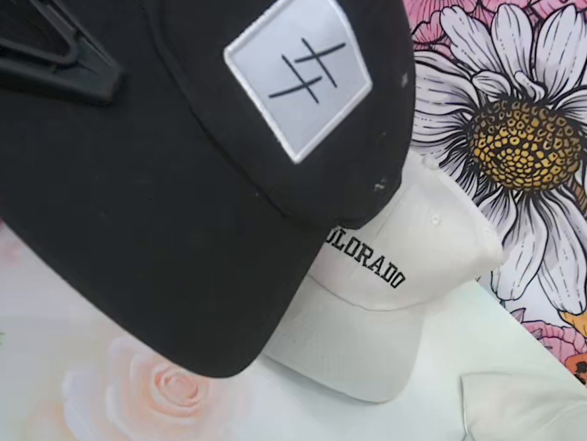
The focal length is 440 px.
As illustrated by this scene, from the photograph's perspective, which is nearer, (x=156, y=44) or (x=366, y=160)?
(x=156, y=44)

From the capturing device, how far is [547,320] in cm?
44.9

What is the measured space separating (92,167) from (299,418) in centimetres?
20.6

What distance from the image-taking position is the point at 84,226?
143 mm

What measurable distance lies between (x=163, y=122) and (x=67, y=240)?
0.05m

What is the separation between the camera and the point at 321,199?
0.662ft

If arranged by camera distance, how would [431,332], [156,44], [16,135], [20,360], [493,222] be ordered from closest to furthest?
[16,135] < [156,44] < [20,360] < [431,332] < [493,222]

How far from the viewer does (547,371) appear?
0.41m

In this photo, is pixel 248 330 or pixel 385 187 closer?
pixel 248 330

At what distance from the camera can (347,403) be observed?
0.999 feet

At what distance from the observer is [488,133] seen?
1.415 ft

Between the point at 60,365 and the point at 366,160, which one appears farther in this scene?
the point at 60,365

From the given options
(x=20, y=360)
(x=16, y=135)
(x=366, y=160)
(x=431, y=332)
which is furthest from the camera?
(x=431, y=332)

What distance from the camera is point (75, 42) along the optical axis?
0.491 ft

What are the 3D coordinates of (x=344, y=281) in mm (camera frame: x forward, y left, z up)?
(348, -42, -47)

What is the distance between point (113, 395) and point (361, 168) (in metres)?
0.18

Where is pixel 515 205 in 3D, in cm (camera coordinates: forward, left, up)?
(43.5, -22.6, 1.3)

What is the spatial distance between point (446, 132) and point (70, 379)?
387 millimetres

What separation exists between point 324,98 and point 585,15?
0.29 m

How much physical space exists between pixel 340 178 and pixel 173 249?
8.6 centimetres

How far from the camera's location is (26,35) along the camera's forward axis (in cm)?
14.5

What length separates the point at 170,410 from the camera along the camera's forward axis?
0.26 m

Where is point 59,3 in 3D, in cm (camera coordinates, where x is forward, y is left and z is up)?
(15.2, 7.0, 6.0)
